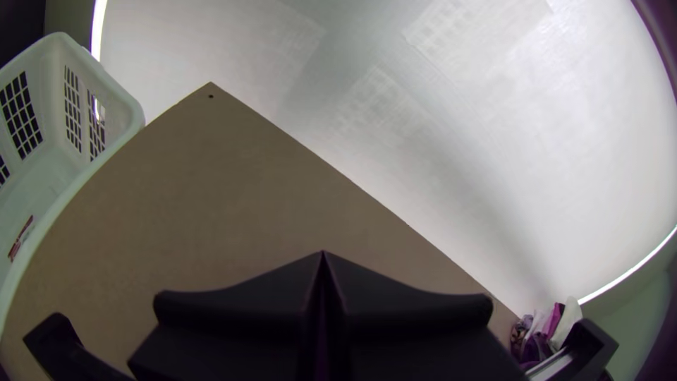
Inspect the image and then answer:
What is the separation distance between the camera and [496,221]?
1.318 feet

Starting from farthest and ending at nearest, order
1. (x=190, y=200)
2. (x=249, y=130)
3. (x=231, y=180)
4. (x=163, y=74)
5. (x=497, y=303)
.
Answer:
(x=497, y=303) → (x=163, y=74) → (x=249, y=130) → (x=231, y=180) → (x=190, y=200)

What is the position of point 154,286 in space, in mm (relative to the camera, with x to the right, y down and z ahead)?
(-139, 76, 157)

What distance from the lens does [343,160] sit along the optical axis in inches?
15.90

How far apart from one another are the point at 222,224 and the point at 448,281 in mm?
380

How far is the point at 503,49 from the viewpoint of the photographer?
0.667ft

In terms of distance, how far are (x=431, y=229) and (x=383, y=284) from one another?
1.469 feet

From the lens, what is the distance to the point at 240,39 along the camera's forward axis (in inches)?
11.52

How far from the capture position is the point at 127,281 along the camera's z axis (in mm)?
145

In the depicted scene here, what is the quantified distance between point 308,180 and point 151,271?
212 millimetres

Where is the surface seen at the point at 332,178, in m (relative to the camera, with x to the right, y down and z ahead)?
(0.015, -0.024, 0.337)

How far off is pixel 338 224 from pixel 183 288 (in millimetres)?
196

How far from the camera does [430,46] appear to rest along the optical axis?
243 mm

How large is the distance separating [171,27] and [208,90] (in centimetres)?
17.5

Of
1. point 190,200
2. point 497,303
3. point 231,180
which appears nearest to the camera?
point 190,200

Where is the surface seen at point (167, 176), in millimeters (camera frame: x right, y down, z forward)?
(-155, -19, 209)

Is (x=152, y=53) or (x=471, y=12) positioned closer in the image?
(x=471, y=12)

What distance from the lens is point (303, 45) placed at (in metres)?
0.286

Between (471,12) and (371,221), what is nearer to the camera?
(471,12)

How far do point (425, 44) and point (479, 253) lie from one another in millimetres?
466

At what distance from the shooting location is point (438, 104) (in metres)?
0.295

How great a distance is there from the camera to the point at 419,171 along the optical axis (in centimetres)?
38.2
